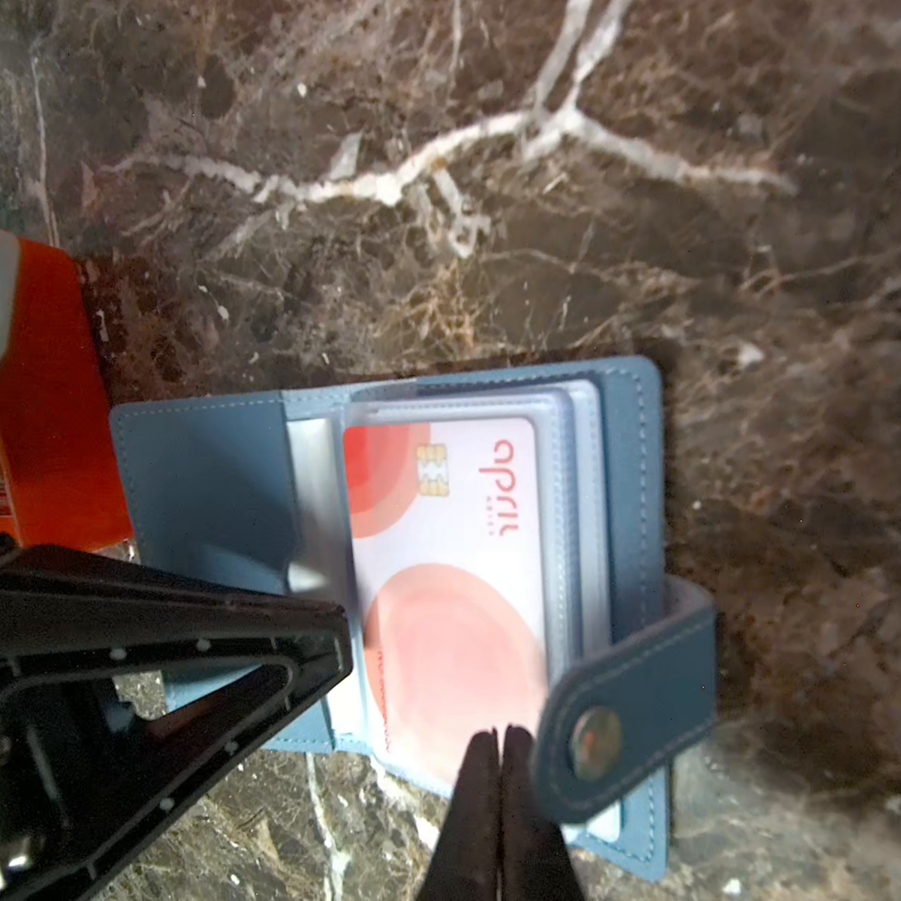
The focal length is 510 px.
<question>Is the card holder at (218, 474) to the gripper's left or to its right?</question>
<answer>Left.</answer>
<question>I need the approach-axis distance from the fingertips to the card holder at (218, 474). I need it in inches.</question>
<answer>About 2.7 inches.</answer>
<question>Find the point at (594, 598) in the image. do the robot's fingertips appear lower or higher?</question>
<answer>Lower.</answer>
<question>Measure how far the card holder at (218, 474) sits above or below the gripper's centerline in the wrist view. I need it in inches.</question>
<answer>0.8 inches up.</answer>
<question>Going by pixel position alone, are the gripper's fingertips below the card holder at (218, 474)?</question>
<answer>Yes.</answer>
